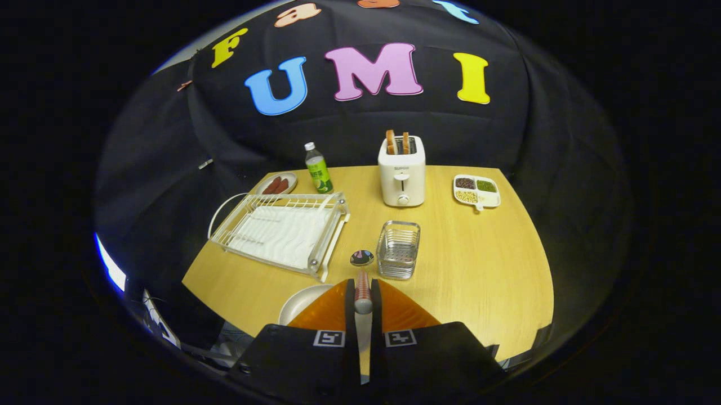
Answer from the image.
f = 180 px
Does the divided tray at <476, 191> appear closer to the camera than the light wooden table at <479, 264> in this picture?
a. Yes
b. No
b. No
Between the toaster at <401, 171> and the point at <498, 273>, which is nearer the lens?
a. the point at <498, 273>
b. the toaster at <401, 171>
a. the point at <498, 273>
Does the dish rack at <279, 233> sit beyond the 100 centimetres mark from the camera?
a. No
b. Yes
a. No
